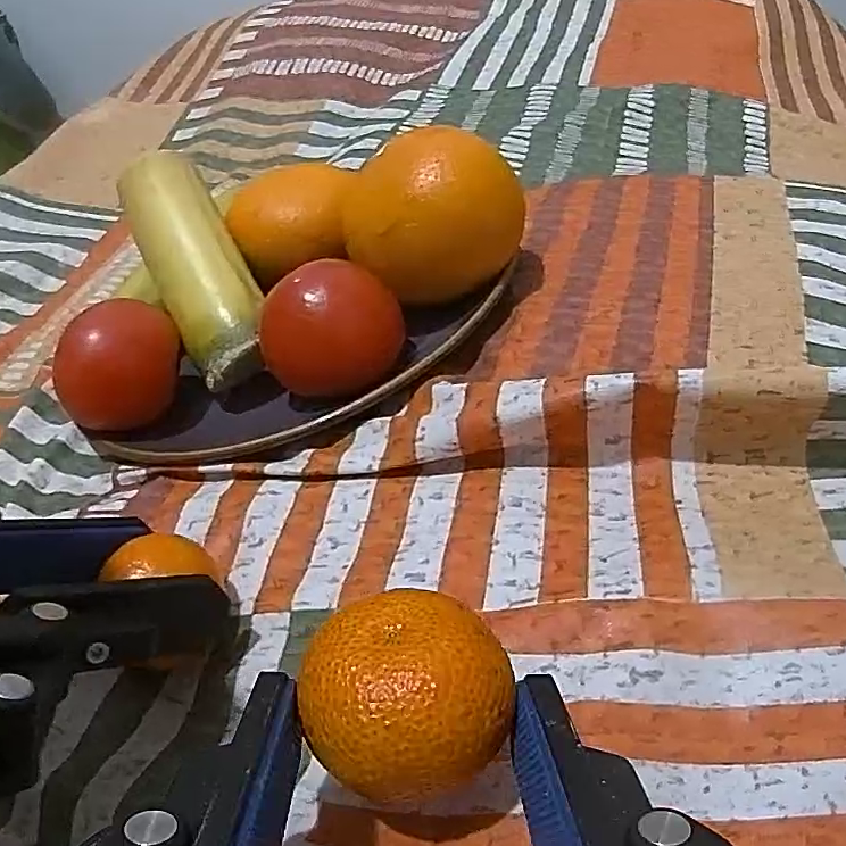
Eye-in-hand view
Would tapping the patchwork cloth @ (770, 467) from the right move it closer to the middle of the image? yes
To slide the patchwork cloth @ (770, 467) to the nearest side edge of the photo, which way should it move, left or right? right
